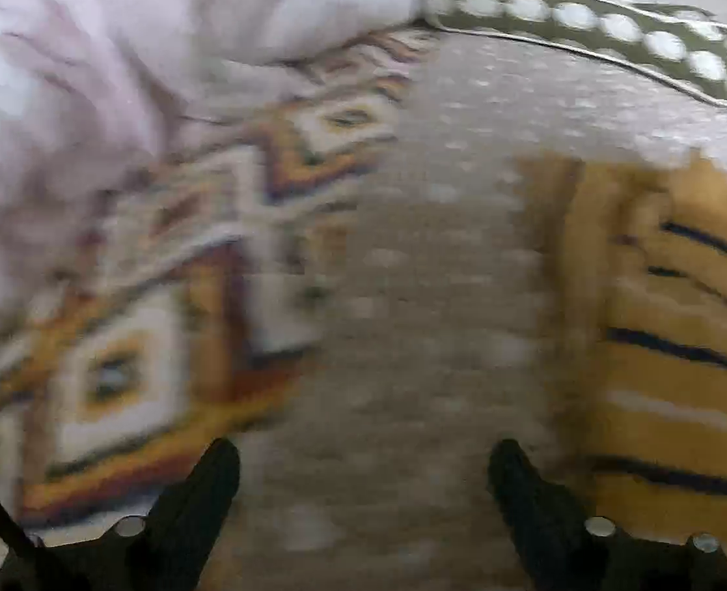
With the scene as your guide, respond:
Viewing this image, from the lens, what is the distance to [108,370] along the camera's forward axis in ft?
0.554

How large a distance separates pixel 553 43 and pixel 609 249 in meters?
0.368

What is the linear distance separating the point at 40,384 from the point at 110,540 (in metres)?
0.171

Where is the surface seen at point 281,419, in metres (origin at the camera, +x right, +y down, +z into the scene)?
(-0.031, 0.046, 0.143)

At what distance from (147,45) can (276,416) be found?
8.90 inches

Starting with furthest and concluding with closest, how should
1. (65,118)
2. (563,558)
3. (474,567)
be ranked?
(65,118), (474,567), (563,558)

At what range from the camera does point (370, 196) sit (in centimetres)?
21.3

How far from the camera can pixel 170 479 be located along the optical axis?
0.135m

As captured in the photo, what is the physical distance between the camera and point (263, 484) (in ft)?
0.417

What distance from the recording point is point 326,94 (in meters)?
0.327

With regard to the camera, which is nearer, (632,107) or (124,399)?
(124,399)

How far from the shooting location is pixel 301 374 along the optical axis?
154 millimetres

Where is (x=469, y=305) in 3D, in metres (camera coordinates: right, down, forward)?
(0.045, 0.004, 0.164)

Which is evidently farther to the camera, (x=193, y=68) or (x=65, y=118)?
(x=193, y=68)

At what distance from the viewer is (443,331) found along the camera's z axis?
0.517 feet

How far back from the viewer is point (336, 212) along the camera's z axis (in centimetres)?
21.2

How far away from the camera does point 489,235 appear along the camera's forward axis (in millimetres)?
188

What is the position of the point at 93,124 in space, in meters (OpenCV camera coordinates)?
(-0.168, -0.113, 0.193)

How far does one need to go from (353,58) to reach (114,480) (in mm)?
439

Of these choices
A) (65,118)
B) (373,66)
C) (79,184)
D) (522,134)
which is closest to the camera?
(65,118)

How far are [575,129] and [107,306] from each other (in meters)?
0.337

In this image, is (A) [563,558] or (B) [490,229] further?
(B) [490,229]

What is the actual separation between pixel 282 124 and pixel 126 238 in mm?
147
